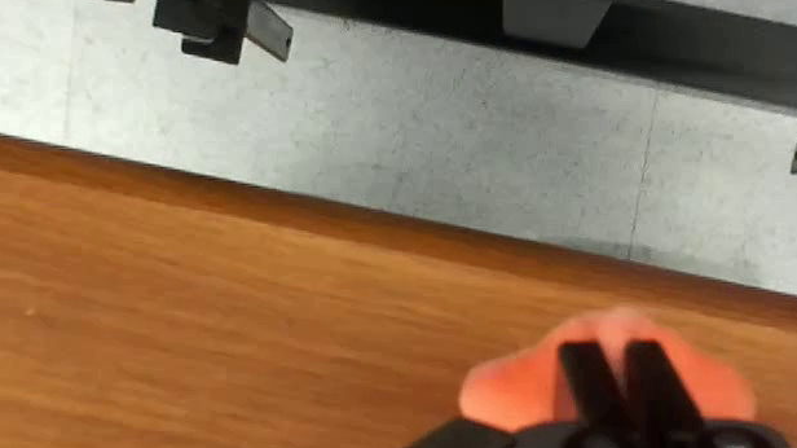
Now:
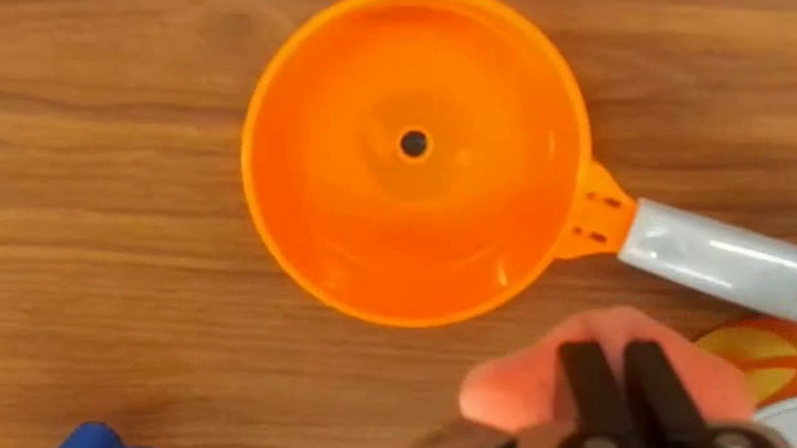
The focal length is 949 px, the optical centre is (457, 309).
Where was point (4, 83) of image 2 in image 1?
out of view
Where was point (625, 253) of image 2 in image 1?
out of view
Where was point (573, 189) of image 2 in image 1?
out of view
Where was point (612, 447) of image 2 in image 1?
on the gripper
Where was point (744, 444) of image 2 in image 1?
on the gripper
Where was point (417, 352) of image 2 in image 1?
out of view
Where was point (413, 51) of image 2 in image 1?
out of view
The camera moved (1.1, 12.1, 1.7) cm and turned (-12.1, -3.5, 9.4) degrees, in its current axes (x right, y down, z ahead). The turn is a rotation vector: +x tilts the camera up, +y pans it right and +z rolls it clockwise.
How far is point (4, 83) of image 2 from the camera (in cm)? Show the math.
Match in image 1: out of view, so can't triangulate
Depth by eye ≈ 27.3 cm
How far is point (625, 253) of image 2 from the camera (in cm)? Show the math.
Match in image 1: out of view, so can't triangulate
Depth by eye ≈ 24.6 cm
